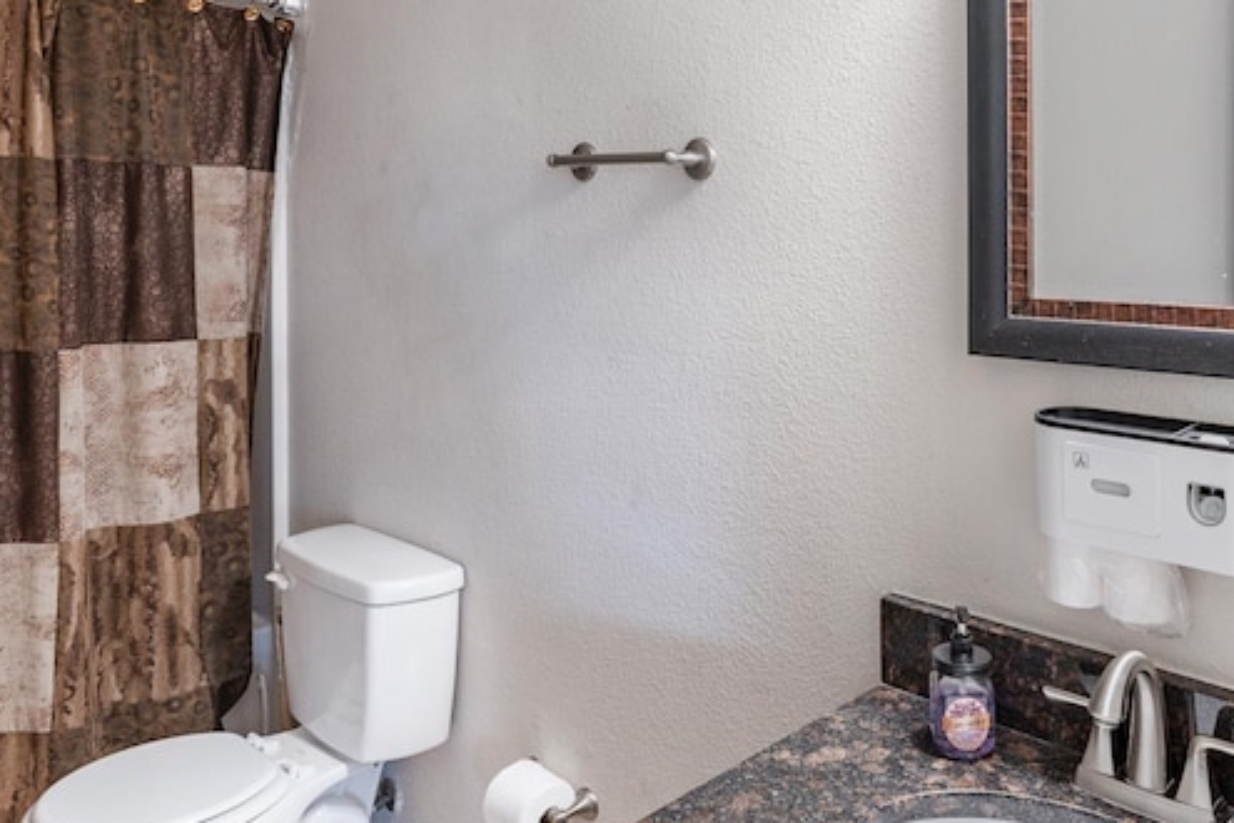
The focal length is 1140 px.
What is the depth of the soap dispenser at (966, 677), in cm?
122.3
